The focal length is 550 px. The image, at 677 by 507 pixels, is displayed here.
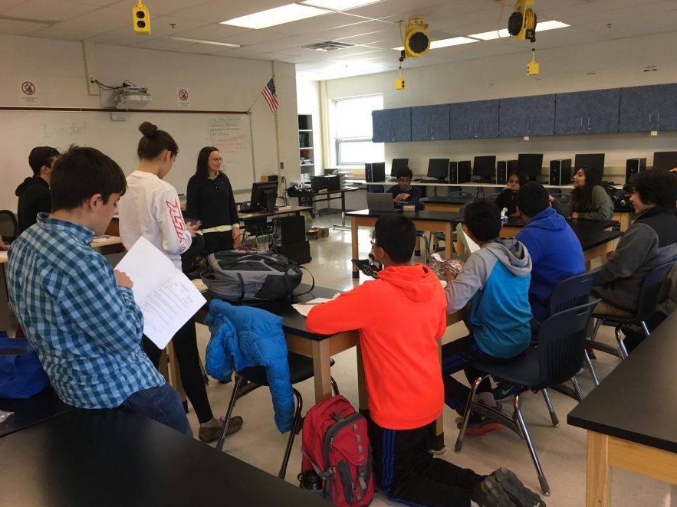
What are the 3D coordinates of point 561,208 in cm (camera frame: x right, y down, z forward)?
(206, -41, 506)

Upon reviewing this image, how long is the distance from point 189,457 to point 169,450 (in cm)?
7

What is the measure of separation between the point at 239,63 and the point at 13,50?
311cm

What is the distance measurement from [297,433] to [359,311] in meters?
0.68

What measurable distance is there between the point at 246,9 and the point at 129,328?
183 inches

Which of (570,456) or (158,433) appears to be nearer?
(158,433)

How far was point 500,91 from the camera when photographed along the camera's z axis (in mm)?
9039

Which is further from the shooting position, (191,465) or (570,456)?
(570,456)

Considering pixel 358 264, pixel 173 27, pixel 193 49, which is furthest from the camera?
pixel 193 49

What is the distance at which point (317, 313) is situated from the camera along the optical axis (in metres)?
2.03

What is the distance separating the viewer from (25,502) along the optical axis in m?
1.05

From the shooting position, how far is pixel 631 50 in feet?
25.2

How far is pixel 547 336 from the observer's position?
213 cm

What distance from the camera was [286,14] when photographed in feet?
18.7

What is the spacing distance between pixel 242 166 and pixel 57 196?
715 centimetres

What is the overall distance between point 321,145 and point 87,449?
10866mm

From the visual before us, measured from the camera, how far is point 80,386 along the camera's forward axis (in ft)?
4.60

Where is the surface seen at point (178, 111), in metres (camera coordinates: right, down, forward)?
(-2.19, -1.94, 7.46)

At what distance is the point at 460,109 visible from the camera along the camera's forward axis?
926 centimetres

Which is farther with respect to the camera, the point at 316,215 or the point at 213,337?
the point at 316,215

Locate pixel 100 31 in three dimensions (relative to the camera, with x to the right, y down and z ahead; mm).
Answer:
(-2582, -2412, 5927)

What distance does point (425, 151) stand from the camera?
33.8 feet

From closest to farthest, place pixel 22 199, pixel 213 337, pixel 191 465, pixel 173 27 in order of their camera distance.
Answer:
pixel 191 465 < pixel 213 337 < pixel 22 199 < pixel 173 27
